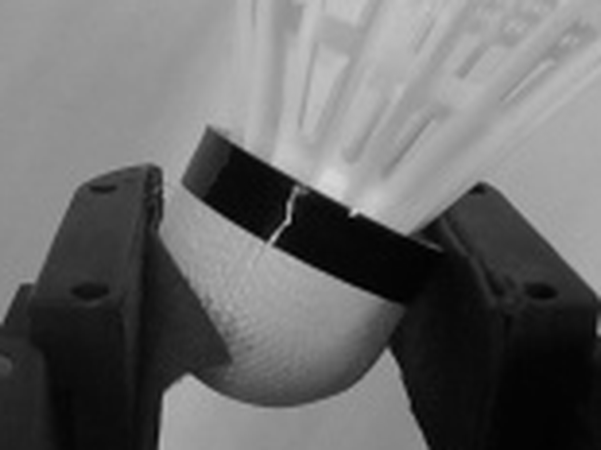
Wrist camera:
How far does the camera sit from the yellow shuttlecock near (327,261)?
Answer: 0.093 m
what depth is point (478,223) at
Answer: 0.102 m
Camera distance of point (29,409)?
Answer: 0.069 m
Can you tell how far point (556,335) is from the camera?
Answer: 0.082 m
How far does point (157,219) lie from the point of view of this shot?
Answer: 0.107 m
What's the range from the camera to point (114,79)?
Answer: 0.171 m
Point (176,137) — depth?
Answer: 0.174 m
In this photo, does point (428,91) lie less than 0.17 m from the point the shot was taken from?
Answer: yes
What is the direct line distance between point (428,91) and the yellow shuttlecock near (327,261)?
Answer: 0.021 m
